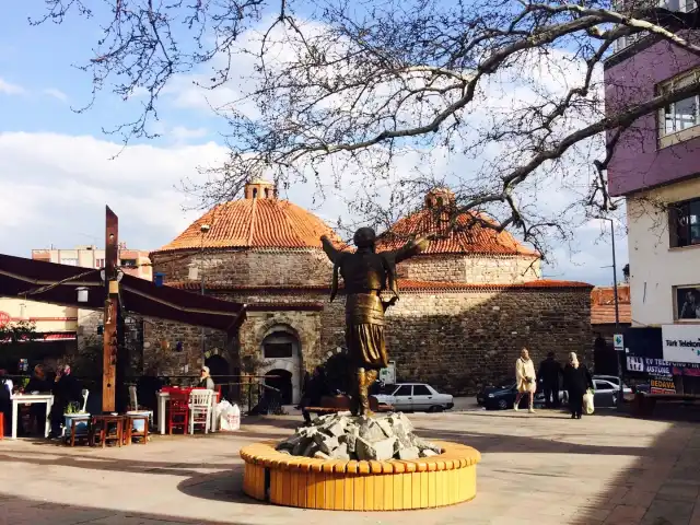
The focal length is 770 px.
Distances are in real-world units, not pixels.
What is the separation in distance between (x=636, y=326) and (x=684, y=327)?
2.00 metres

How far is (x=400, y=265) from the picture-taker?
3244 cm

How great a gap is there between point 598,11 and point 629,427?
7365 millimetres

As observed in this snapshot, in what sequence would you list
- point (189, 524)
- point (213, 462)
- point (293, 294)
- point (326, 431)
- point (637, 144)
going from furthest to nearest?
point (293, 294)
point (637, 144)
point (213, 462)
point (326, 431)
point (189, 524)

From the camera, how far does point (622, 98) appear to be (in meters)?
11.5

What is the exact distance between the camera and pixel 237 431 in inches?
516

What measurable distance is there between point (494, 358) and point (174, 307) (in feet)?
63.4

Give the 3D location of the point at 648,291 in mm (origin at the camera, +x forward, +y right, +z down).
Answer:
(21047, 8165, 794)

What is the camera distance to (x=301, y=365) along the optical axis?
2822 centimetres

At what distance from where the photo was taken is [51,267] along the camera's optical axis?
1203 centimetres

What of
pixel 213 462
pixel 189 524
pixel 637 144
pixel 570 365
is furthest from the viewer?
pixel 637 144

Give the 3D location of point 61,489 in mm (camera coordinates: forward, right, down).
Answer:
(7223, -2709, 2134)

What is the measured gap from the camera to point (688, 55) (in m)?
18.2

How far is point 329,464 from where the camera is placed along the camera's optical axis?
6.33m

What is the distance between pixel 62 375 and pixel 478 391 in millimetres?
20058

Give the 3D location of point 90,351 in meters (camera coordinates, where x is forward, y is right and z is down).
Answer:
(28.89, -9.77, 3.35)

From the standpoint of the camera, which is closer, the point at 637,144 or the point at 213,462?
the point at 213,462

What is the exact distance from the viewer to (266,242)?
100.0ft

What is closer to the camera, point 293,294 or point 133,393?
point 133,393

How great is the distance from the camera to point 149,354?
2844 cm

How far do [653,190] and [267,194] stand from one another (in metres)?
19.6

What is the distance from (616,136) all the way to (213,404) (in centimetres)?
770

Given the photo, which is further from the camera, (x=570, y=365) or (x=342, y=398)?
(x=570, y=365)
